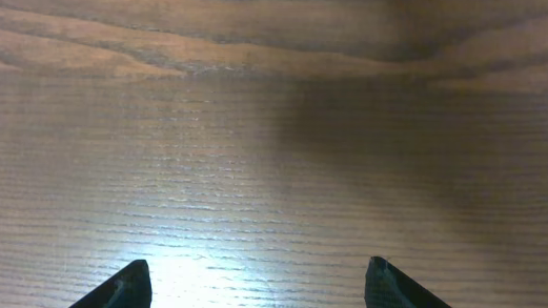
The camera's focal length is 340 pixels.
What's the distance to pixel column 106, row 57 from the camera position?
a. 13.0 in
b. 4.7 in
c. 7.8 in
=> c.
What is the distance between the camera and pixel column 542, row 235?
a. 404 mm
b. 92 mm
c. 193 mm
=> c.
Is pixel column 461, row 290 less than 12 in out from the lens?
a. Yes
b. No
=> a.
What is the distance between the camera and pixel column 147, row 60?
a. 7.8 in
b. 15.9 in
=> a.
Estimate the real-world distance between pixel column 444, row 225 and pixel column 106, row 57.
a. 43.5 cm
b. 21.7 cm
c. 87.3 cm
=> b.
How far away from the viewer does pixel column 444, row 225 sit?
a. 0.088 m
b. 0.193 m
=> b.
